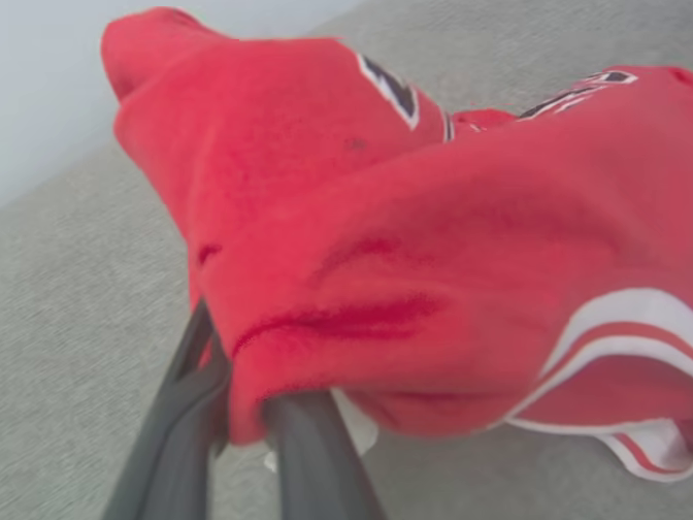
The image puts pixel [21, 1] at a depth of 39.6 cm.
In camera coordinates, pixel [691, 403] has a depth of 16.9 cm.
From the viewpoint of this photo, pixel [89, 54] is 45.6 cm away.
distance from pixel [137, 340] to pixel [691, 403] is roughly 22.4 cm
